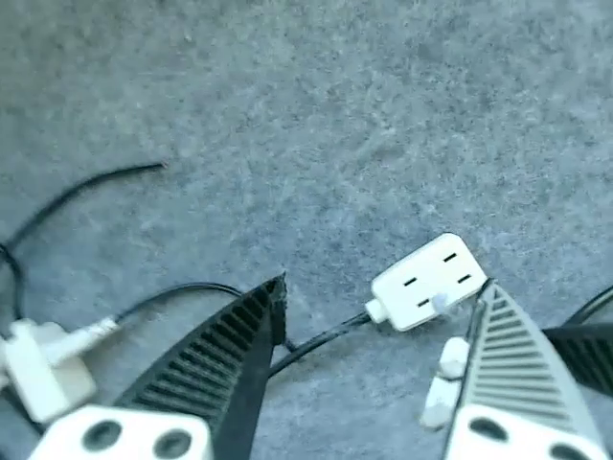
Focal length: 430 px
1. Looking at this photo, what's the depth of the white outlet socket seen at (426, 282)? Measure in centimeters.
22.2 cm
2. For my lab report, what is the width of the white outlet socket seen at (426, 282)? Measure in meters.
0.034 m
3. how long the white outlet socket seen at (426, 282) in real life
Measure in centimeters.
6.1 cm
